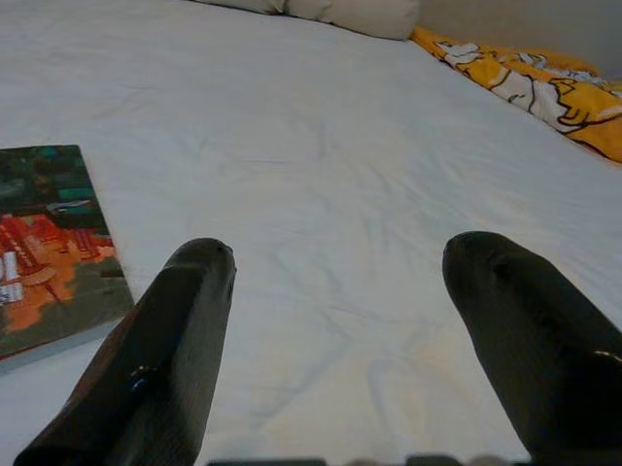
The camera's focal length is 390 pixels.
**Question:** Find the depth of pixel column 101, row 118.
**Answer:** Roughly 43 cm.

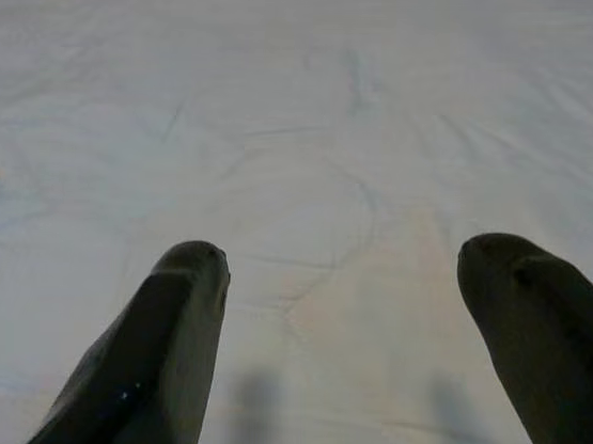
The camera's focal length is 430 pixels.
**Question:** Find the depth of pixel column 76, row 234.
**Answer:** Roughly 22 cm.

